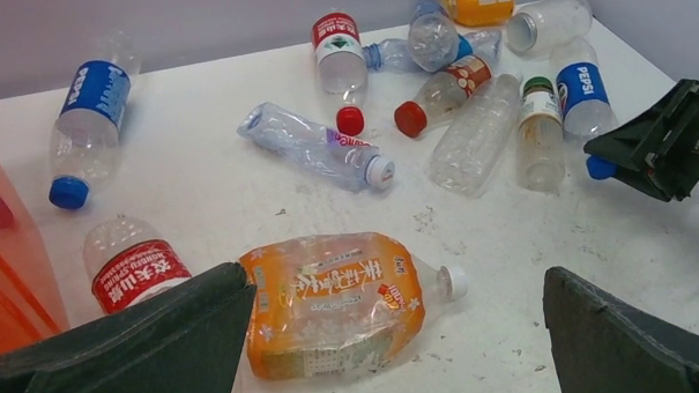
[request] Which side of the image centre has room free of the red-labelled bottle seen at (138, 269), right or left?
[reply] right
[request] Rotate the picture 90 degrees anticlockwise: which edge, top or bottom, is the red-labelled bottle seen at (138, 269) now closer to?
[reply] bottom
